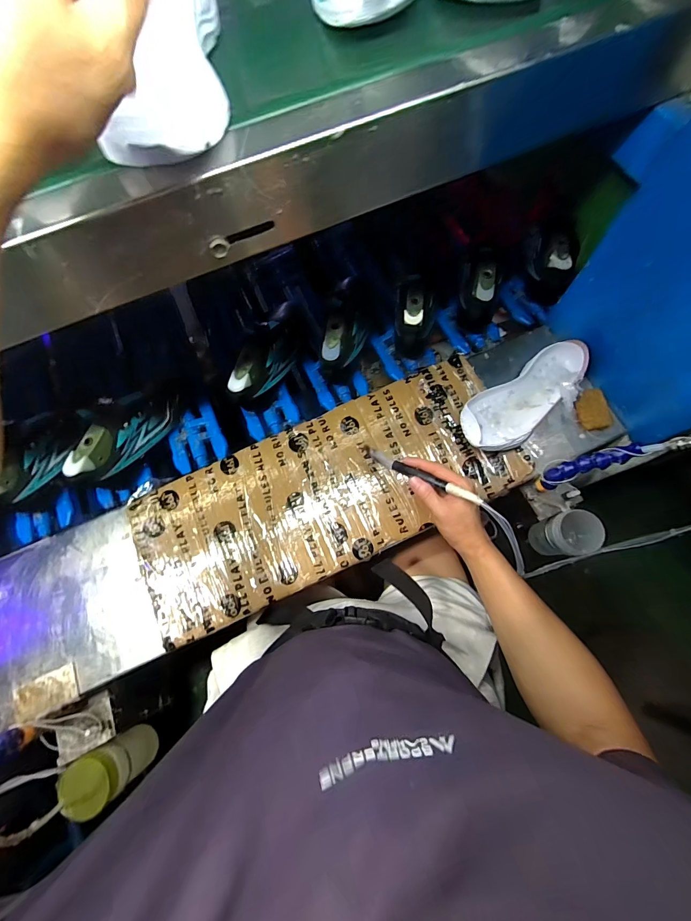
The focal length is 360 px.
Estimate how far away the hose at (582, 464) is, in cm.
51.2
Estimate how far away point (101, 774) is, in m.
0.51
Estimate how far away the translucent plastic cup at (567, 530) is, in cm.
64.1
